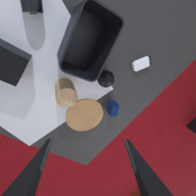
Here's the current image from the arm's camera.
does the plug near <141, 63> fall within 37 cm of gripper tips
Yes.
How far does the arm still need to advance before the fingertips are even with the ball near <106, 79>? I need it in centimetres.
14.1 cm.
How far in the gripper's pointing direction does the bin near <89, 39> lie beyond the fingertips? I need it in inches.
6.4 in.
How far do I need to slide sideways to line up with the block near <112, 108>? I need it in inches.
Right: 2.4 in.
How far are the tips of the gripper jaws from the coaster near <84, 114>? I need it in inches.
7.2 in.
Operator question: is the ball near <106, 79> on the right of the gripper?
Yes.
